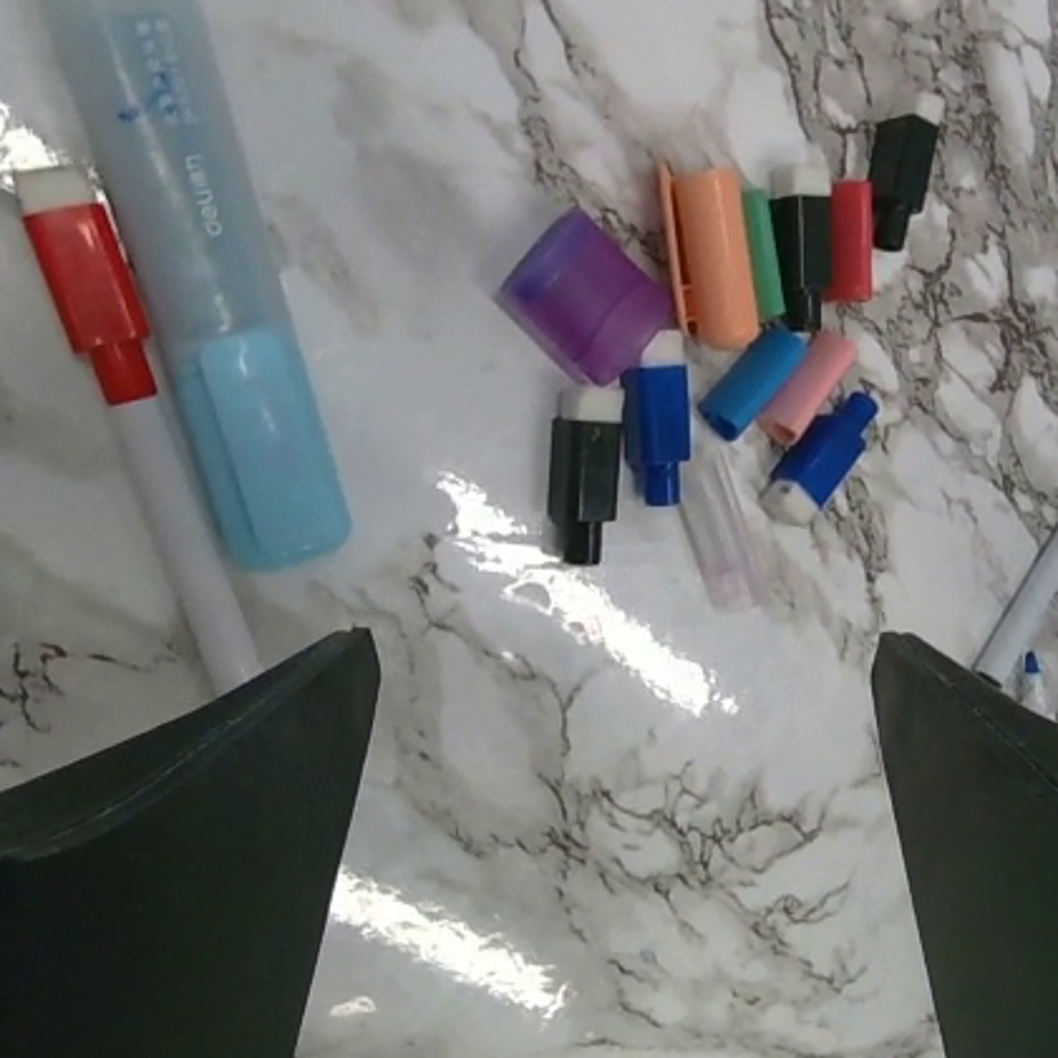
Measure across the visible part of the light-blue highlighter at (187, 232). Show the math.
True span ≈ 2.4 cm
Opposite edges: (130, 251), (259, 209)
Span in the image = √((259 − 130)² + (251 − 209)²) = 136 px
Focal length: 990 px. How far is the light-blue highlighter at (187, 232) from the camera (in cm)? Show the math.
Depth = focal length × true span / span in the image = 990 × 2.4 / 136 = 17.5 cm
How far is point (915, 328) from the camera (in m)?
0.281
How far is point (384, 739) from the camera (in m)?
0.218
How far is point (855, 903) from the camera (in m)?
0.301
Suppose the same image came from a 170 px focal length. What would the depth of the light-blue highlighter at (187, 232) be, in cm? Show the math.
Depth = focal length × true span / span in the image = 170 × 2.4 / 136 = 3.0 cm
